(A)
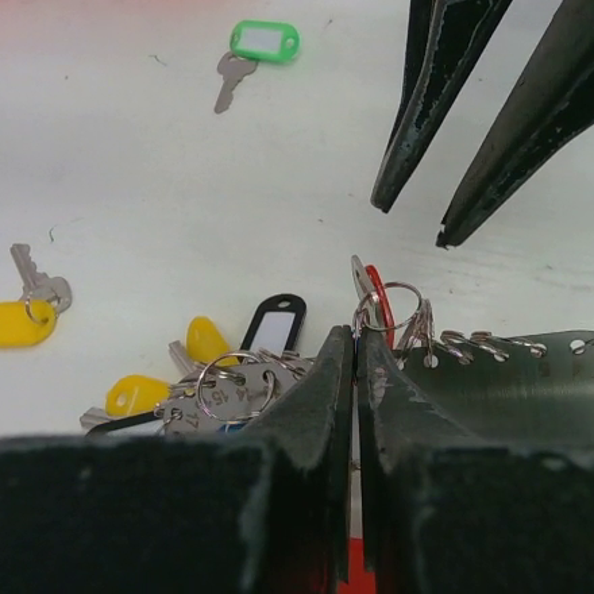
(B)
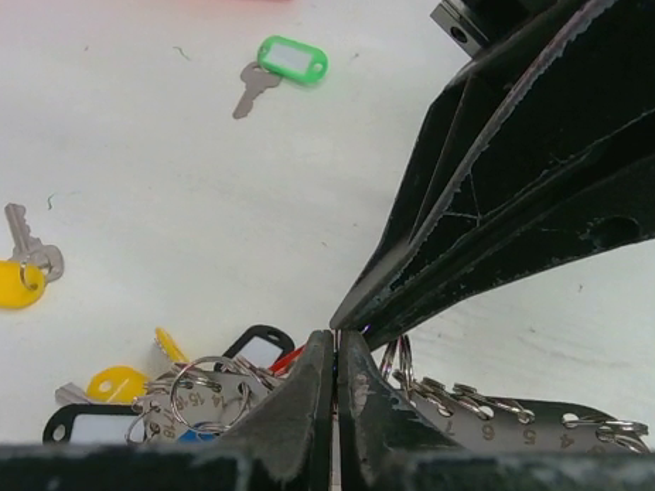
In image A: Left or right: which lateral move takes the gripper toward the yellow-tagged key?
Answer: Left.
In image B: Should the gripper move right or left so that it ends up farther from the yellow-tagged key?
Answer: Right.
